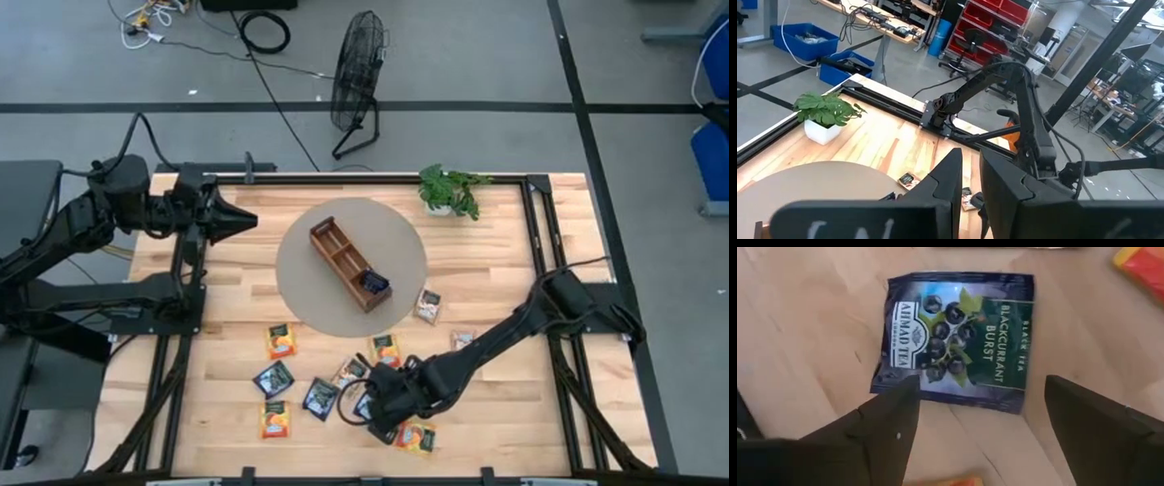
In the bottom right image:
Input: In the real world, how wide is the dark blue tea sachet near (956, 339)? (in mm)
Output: 72 millimeters
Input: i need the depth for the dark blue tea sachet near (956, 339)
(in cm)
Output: 12.6 centimeters
